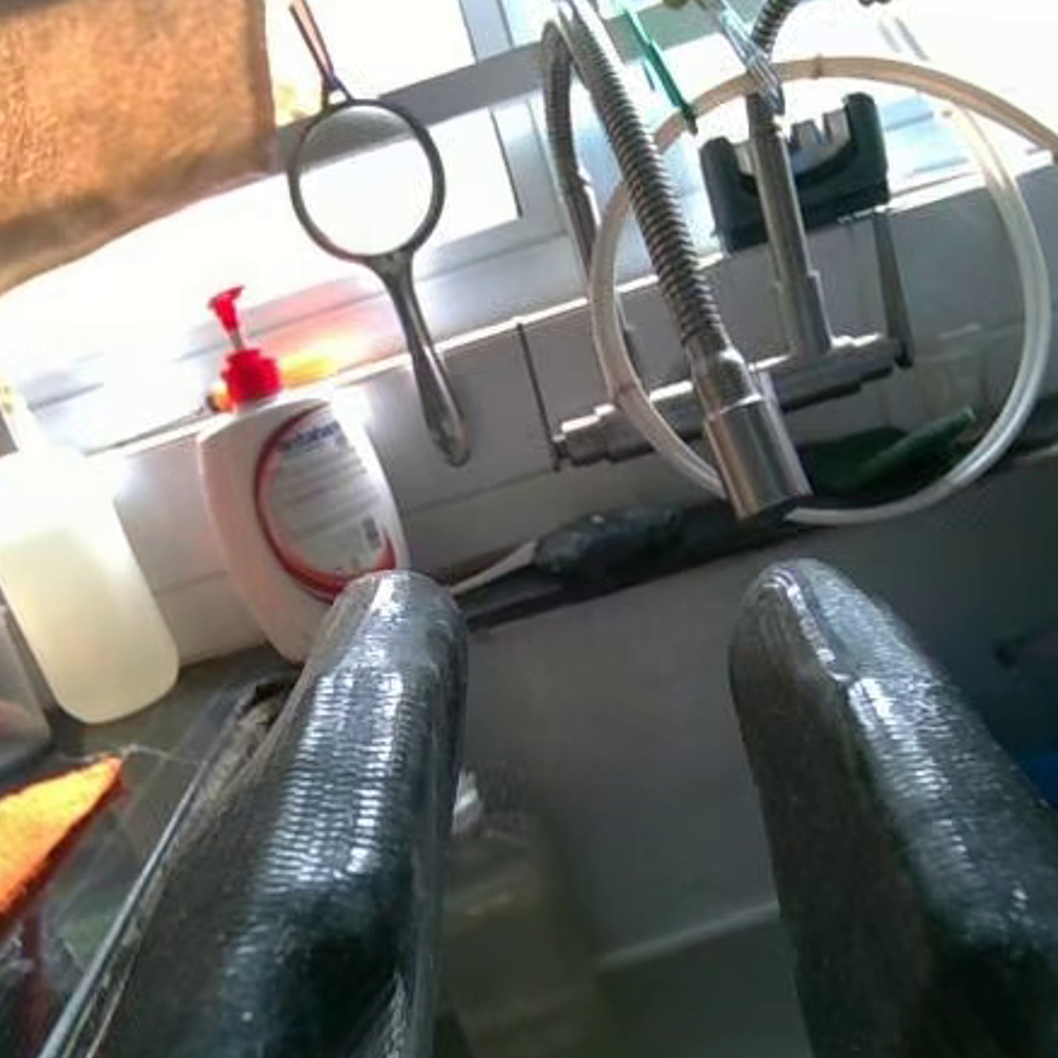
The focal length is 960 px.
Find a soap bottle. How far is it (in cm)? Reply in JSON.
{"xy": [298, 496], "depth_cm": 46.7}
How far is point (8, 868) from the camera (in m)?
0.355
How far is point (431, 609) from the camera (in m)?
0.090
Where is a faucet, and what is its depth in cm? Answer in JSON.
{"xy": [745, 421], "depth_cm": 27.2}
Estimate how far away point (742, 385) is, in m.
0.275
